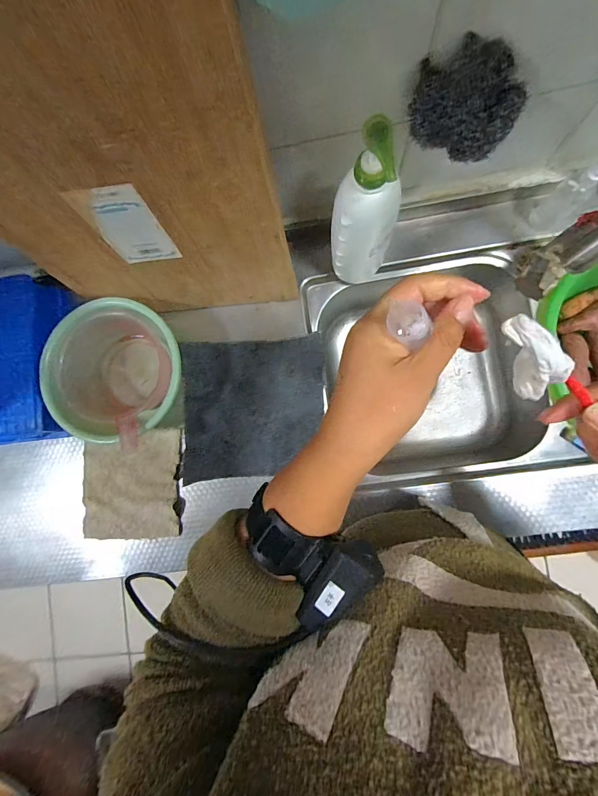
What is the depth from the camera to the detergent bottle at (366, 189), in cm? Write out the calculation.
Edge pixels: (383, 114), (349, 283)
Actual size across the view ≈ 21.3 cm
Size in the image = sqrt((383 - 349)^2 + (283 - 114)^2) = 172 px
Focal length ≈ 370 px
Distance from the camera = focal length * actual size / size in the image = 370 * 21.3 / 172 = 45.8 cm
